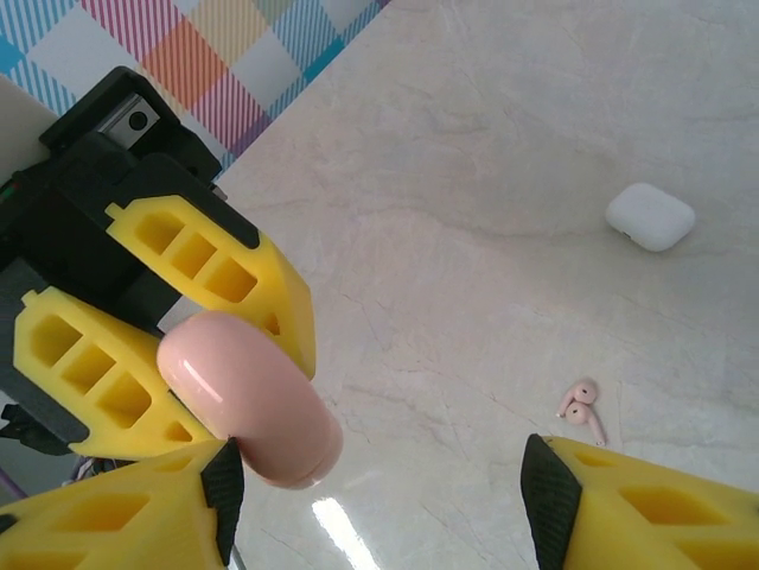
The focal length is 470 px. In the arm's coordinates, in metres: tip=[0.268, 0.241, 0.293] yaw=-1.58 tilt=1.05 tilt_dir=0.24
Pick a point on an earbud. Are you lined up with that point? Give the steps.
Earbud: pixel (578, 412)
Where the gripper would land if lowered vertically: (548, 533)
Gap right in the image ≈ 0.035 m
Gap up in the image ≈ 0.076 m
Image right, in the arm's axes = (cos(yaw), sin(yaw)) = (cos(-1.58), sin(-1.58)) = (-0.009, -1.000)
Image up, in the arm's axes = (-sin(yaw), cos(yaw)) = (1.000, -0.009)
Move = gap right · image right + gap up · image up = 0.035 · (-0.009, -1.000) + 0.076 · (1.000, -0.009) = (0.076, -0.036) m
Target = tip + move = (0.268, 0.241) + (0.076, -0.036) = (0.344, 0.205) m
Distance to move = √(0.076² + (-0.036)²) = 0.084 m
Lined up (within 0.02 m)? 0.084 ≥ 0.02, so no
